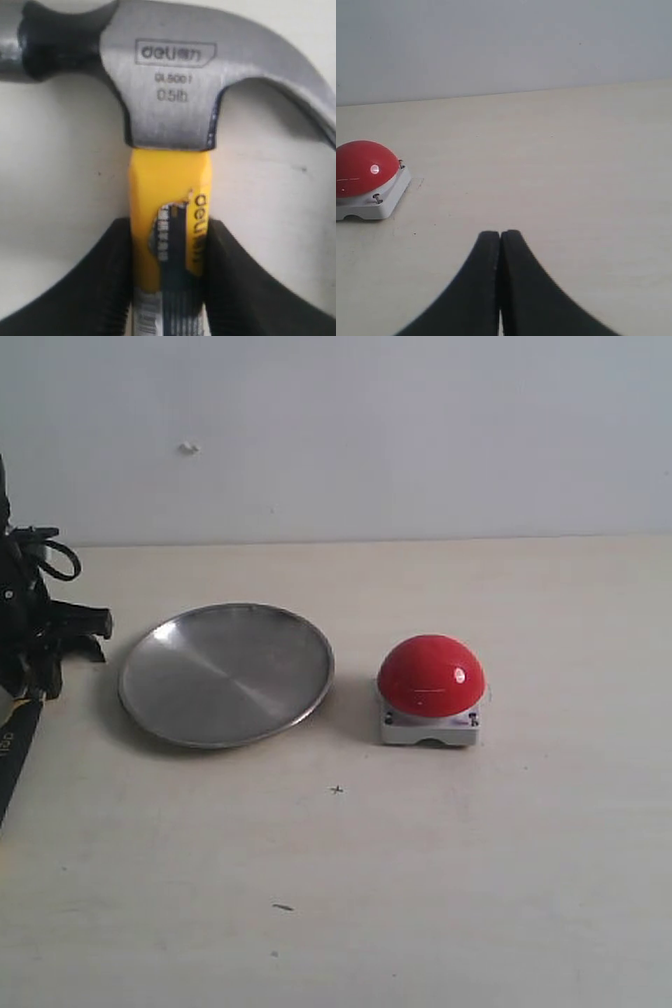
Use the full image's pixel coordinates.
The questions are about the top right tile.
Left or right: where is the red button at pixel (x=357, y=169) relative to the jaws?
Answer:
left
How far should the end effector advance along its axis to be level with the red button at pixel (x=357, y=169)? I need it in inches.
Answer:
10.3
